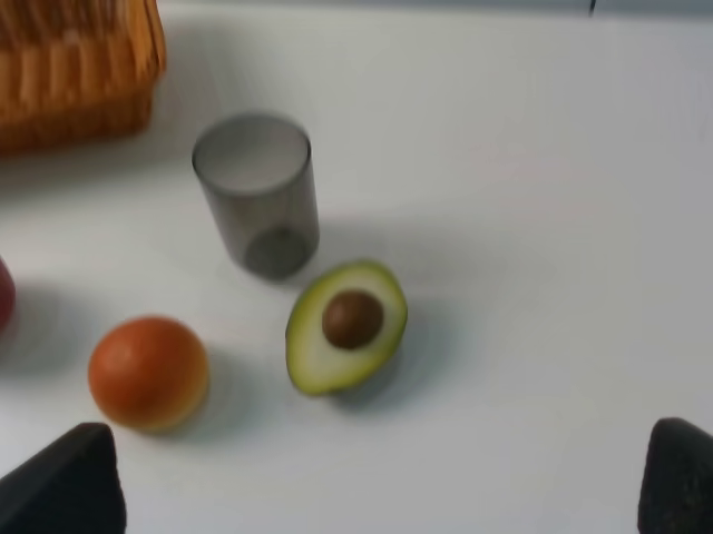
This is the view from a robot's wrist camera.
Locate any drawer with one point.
This photo doesn't show any drawer.
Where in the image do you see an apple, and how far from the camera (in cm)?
<6, 294>, 42 centimetres
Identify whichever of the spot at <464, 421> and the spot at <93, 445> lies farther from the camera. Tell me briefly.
I'd go with the spot at <464, 421>.
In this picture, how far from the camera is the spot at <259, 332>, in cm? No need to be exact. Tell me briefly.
Roughly 43 centimetres from the viewpoint.
